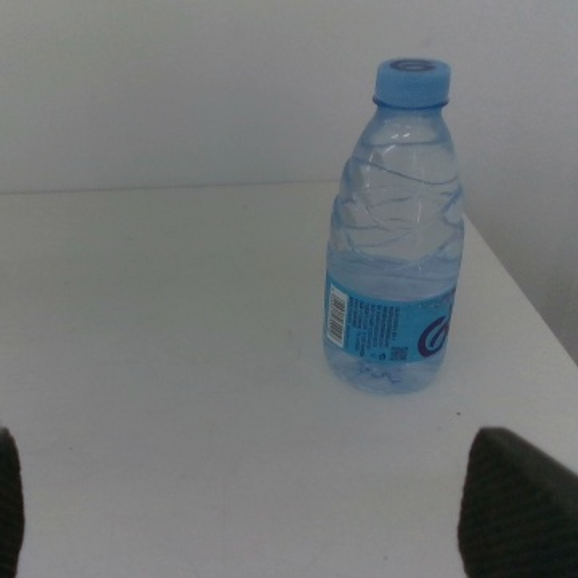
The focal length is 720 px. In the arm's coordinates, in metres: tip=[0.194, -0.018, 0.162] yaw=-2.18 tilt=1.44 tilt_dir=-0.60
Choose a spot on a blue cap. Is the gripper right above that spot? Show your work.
Blue cap: at (413, 81)
Where the gripper would land: below the image
Offset right in the image ≈ 0.082 m
Offset up in the image ≈ 0.225 m
Image right, in the arm's axes = (cos(yaw), sin(yaw)) = (cos(-2.18), sin(-2.18)) = (-0.572, -0.820)
Image up, in the arm's axes = (-sin(yaw), cos(yaw)) = (0.820, -0.572)
Move = offset right * image right + offset up * image up = 0.082 * (-0.572, -0.820) + 0.225 * (0.820, -0.572) = (0.138, -0.196) m
Goal = tip + move = (0.194, -0.018) + (0.138, -0.196) = (0.332, -0.214) m
Length of the move = sqrt(0.138^2 + (-0.196)^2) = 0.240 m
Lined up (within 0.02 m)? 0.240 >= 0.02, so no
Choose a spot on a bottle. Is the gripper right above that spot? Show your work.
Bottle: at (398, 219)
Where the gripper would land: below the image
Offset right in the image ≈ 0.083 m
Offset up in the image ≈ 0.226 m
Image right, in the arm's axes = (cos(yaw), sin(yaw)) = (cos(-2.18), sin(-2.18)) = (-0.572, -0.820)
Image up, in the arm's axes = (-sin(yaw), cos(yaw)) = (0.820, -0.572)
Move = offset right * image right + offset up * image up = 0.083 * (-0.572, -0.820) + 0.226 * (0.820, -0.572) = (0.138, -0.197) m
Goal = tip + move = (0.194, -0.018) + (0.138, -0.197) = (0.332, -0.215) m
Length of the move = sqrt(0.138^2 + (-0.197)^2) = 0.241 m
Lined up (within 0.02 m)? 0.241 >= 0.02, so no
